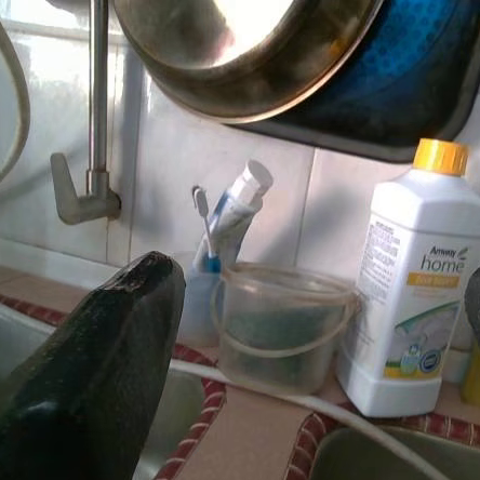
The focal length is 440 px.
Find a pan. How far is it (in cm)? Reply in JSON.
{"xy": [256, 54], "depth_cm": 33.2}
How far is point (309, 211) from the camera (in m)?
0.441
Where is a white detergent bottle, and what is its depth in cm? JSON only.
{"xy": [417, 291], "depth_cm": 33.4}
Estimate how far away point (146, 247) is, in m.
0.491
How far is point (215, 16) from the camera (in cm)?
34.0
